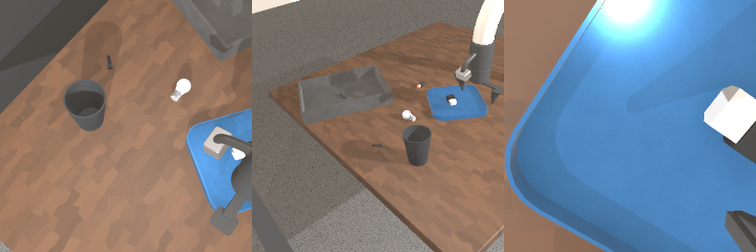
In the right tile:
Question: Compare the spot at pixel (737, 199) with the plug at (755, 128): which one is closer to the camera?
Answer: plug at (755, 128)

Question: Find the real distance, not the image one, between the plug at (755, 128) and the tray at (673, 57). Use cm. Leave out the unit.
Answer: 5.2

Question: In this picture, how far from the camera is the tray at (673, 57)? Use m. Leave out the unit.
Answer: 0.142

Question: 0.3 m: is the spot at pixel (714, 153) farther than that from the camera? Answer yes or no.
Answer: no

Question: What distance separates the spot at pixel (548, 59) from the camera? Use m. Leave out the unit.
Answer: 0.137

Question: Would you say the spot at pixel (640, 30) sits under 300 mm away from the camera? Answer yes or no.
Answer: yes

